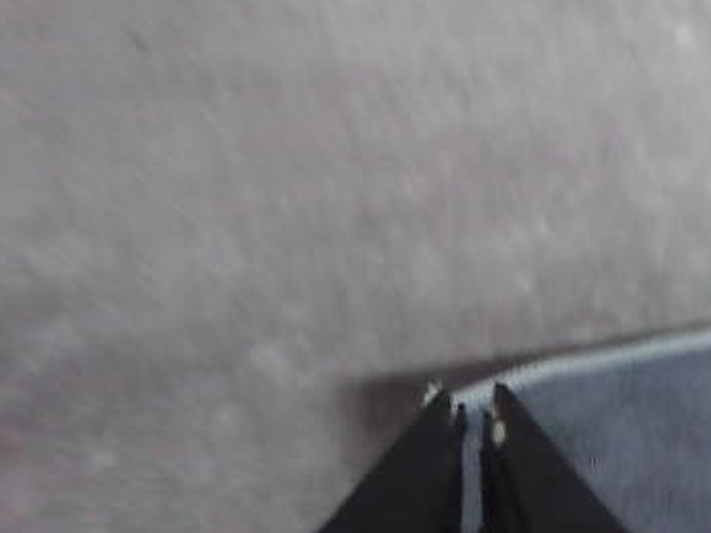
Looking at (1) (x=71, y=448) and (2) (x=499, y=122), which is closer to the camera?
(1) (x=71, y=448)

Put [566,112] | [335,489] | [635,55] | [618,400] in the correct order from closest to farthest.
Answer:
[335,489], [618,400], [566,112], [635,55]

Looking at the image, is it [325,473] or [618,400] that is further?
[618,400]

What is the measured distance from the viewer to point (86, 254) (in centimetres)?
27.7

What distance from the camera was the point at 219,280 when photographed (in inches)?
11.41

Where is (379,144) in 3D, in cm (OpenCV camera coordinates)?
(0.9, -4.4, 33.5)

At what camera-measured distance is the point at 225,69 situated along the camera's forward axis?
0.321 metres

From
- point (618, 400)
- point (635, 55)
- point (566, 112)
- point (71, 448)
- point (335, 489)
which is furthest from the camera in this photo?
point (635, 55)

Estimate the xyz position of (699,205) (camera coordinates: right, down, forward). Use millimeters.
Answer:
(152, -26, 393)

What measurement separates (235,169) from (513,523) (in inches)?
9.10

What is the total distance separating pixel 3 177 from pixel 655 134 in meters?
0.267

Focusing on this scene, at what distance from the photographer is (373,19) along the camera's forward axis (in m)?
0.359

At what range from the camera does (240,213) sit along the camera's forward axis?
0.302m

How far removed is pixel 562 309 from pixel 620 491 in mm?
67

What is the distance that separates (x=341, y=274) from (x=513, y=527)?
219 millimetres

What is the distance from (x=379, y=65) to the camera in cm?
35.0

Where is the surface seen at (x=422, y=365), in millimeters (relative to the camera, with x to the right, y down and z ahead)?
(22, 33, 305)

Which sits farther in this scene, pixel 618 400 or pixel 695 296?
pixel 695 296

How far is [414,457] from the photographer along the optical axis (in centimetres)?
10.5

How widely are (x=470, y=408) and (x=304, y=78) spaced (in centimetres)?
23.5

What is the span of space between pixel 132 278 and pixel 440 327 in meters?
0.101

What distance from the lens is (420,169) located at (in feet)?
1.110

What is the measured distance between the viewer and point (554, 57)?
0.394m
